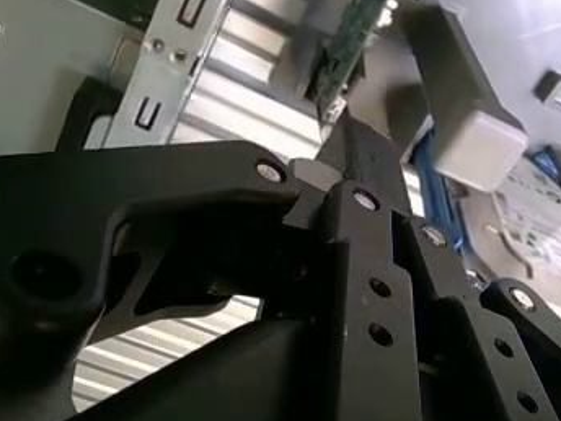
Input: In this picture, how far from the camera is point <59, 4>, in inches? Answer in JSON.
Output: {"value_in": 7.9}
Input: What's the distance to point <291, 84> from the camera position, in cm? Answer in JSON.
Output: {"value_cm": 37.6}
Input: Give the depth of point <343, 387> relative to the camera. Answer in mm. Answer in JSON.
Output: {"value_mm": 70}
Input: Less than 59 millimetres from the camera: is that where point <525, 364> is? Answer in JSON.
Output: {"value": false}
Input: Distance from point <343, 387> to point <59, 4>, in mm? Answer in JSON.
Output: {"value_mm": 171}
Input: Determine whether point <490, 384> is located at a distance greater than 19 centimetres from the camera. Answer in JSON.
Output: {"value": false}
